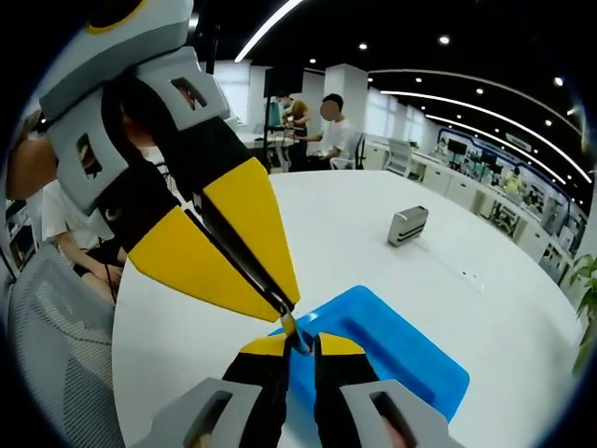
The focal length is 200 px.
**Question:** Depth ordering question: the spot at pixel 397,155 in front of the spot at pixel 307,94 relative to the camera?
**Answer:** Yes

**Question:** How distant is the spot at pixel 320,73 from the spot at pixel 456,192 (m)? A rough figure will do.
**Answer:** 3.8 metres

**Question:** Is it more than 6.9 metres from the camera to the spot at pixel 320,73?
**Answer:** No

